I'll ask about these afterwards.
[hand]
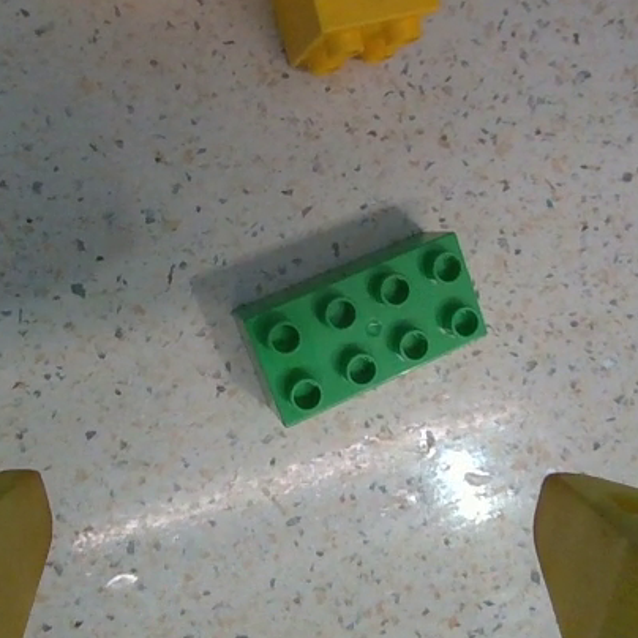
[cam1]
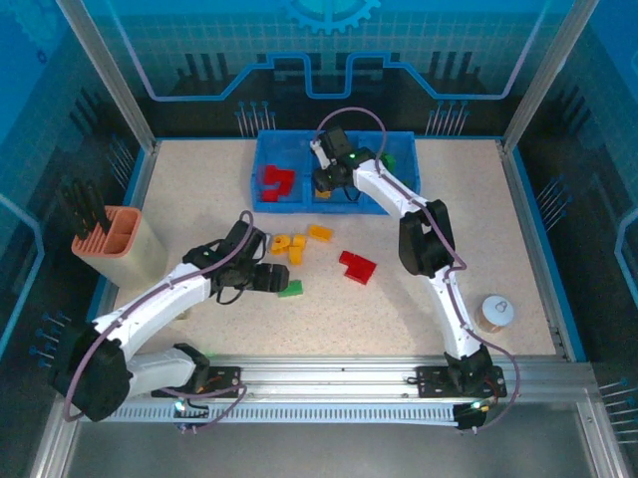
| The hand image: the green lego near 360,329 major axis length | 6.4 centimeters. |
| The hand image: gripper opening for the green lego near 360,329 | 3.3 centimeters. |
